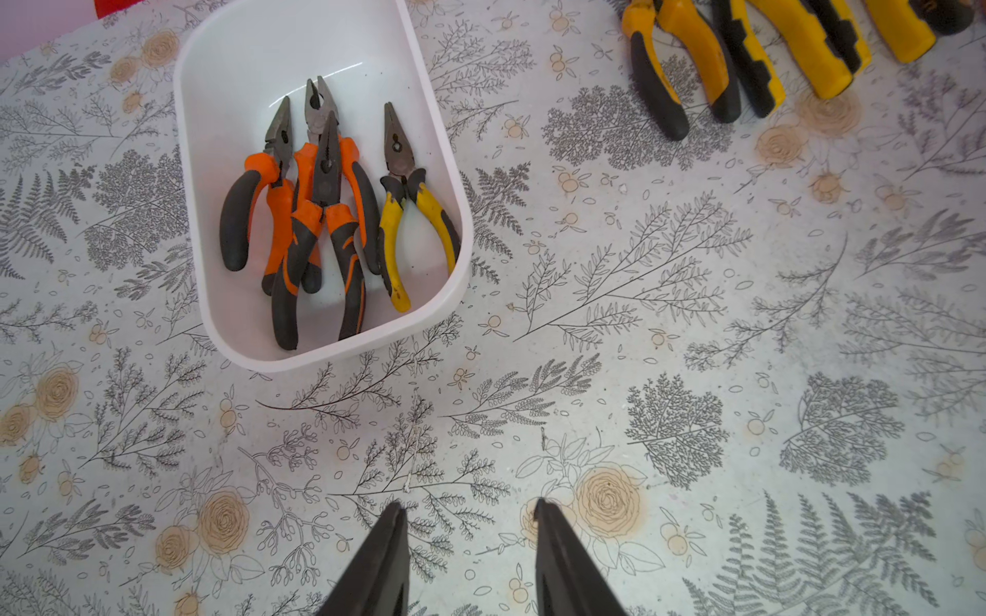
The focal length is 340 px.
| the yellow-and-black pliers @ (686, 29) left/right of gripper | right |
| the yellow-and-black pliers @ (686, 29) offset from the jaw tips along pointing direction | 23 cm |
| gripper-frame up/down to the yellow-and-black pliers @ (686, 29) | up by 15 cm |
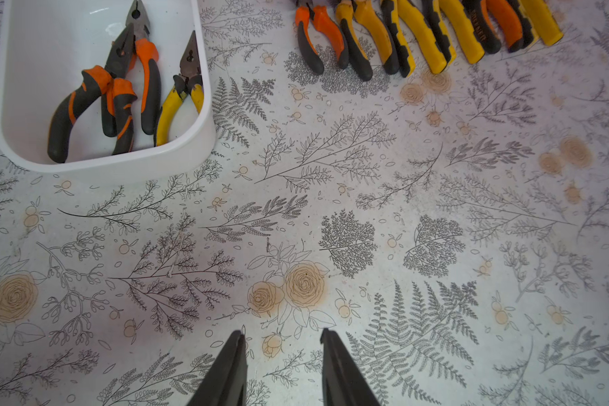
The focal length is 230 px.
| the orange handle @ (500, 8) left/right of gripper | right |
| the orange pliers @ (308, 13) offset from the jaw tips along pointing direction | 27 cm |
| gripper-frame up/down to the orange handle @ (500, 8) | up by 17 cm |
